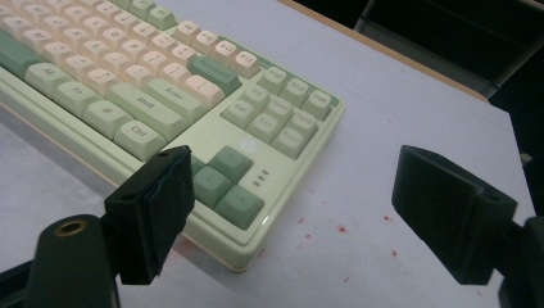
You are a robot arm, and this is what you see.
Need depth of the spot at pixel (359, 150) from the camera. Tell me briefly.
241 mm or so.
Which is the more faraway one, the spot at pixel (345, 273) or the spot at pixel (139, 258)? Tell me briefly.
The spot at pixel (345, 273) lies farther out.
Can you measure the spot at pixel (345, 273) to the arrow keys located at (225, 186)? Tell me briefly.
Around 87 mm, point to point.
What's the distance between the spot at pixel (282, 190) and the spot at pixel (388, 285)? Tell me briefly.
About 85 mm.
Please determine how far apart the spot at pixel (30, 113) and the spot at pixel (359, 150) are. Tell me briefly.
approx 230 mm
